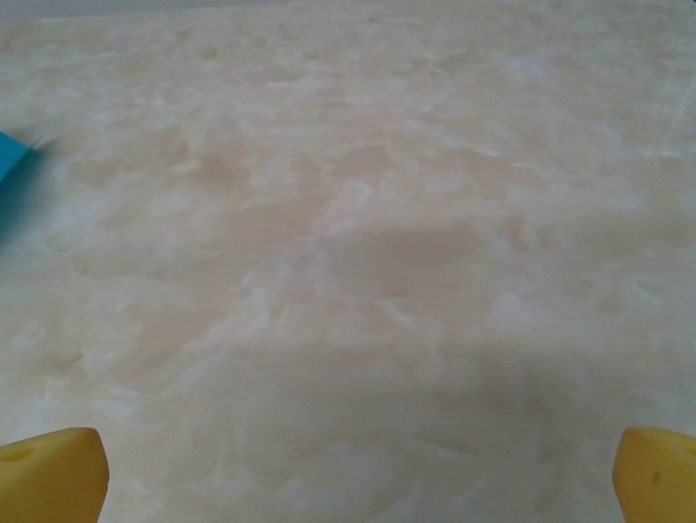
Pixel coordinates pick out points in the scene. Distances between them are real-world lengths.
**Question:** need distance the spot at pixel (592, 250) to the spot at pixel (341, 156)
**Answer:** approximately 14.6 cm

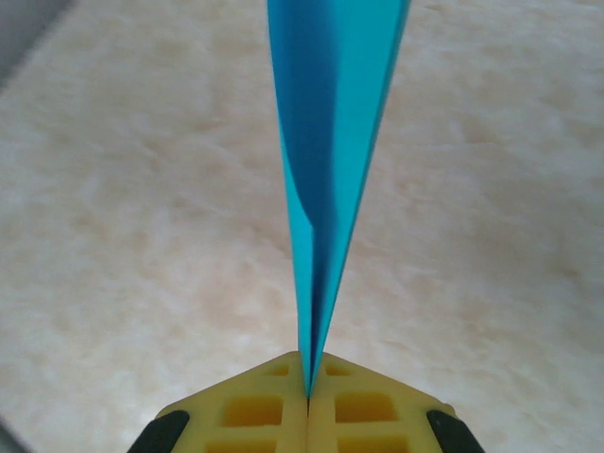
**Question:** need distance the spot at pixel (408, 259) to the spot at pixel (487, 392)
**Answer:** approximately 11.7 cm

